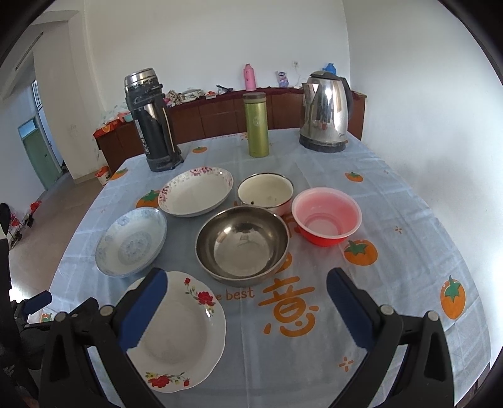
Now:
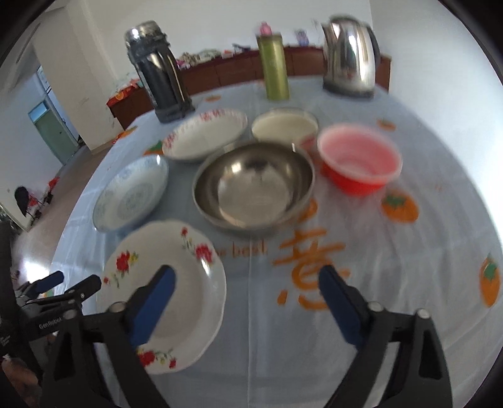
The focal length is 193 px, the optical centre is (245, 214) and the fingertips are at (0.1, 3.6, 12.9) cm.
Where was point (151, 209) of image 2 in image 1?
[153, 258]
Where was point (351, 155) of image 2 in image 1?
[320, 213]
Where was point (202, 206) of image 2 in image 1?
[202, 261]
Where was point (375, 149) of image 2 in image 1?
[340, 208]
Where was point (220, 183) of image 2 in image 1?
[215, 243]
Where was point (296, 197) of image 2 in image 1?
[275, 253]
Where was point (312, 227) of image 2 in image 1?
[288, 276]
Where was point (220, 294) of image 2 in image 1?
[221, 328]
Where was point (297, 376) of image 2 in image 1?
[284, 385]
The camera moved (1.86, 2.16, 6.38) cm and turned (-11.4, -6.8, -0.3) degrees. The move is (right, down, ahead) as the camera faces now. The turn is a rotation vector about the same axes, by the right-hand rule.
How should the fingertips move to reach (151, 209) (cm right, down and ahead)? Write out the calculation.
Same point in image 1: (153, 258)
Lens distortion: too large to triangulate
Depth by eye ≈ 26.9 cm
Right of the camera ≈ -14.3 cm
Down from the camera ≈ -0.8 cm
Offset = (right, down, depth) − fingertips = (-14.3, -0.8, 26.9) − (0.1, 3.6, 12.9) = (-14.4, -4.4, 14.0) cm
Between the fingers? no
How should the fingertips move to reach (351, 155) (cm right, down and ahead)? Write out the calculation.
Same point in image 1: (320, 213)
Lens distortion: too large to triangulate
Depth by eye ≈ 24.9 cm
Right of the camera ≈ 16.0 cm
Down from the camera ≈ -8.9 cm
Offset = (right, down, depth) − fingertips = (16.0, -8.9, 24.9) − (0.1, 3.6, 12.9) = (15.9, -12.5, 12.0) cm
Between the fingers? no
